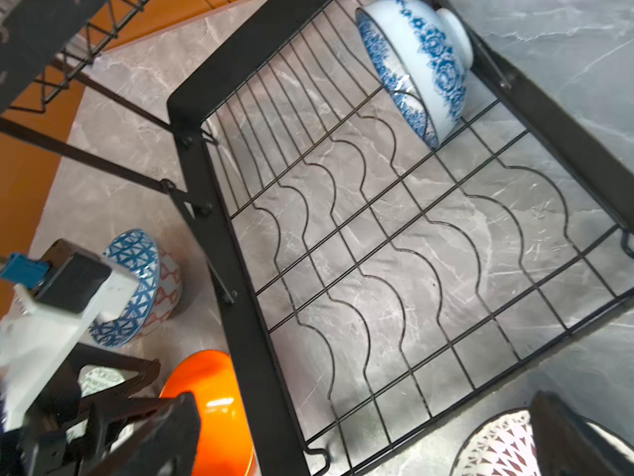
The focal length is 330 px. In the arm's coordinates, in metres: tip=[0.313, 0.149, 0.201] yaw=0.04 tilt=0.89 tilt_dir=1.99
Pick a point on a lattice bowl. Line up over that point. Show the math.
Lattice bowl: at (492, 471)
Going straight down, the gripper lands at: (461, 366)
Gap right in the image ≈ 0.019 m
Gap up in the image ≈ -0.050 m
Image right, in the arm's axes = (cos(yaw), sin(yaw)) = (cos(0.04), sin(0.04)) = (0.999, 0.040)
Image up, in the arm's axes = (-sin(yaw), cos(yaw)) = (-0.040, 0.999)
Move = gap right * image right + gap up * image up = 0.019 * (0.999, 0.040) + (-0.050) * (-0.040, 0.999) = (0.021, -0.049) m
Goal = tip + move = (0.313, 0.149) + (0.021, -0.049) = (0.334, 0.100) m
Distance to move = sqrt(0.021^2 + (-0.049)^2) = 0.053 m
Lined up before the move (within 0.02 m)? 0.053 >= 0.02, so no
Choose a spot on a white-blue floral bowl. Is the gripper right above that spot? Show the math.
White-blue floral bowl: at (418, 62)
Going straight down, the gripper lands at: (461, 366)
Gap right in the image ≈ 0.007 m (measured in the arm's xy plane; from this camera angle, the point appears left of the landing spot)
Gap up in the image ≈ 0.176 m
Image right, in the arm's axes = (cos(yaw), sin(yaw)) = (cos(0.04), sin(0.04)) = (0.999, 0.040)
Image up, in the arm's axes = (-sin(yaw), cos(yaw)) = (-0.040, 0.999)
Move = gap right * image right + gap up * image up = 0.007 * (0.999, 0.040) + 0.176 * (-0.040, 0.999) = (0.000, 0.176) m
Goal = tip + move = (0.313, 0.149) + (0.000, 0.176) = (0.313, 0.325) m
Distance to move = sqrt(0.000^2 + 0.176^2) = 0.176 m
Lined up (within 0.02 m)? 0.176 >= 0.02, so no
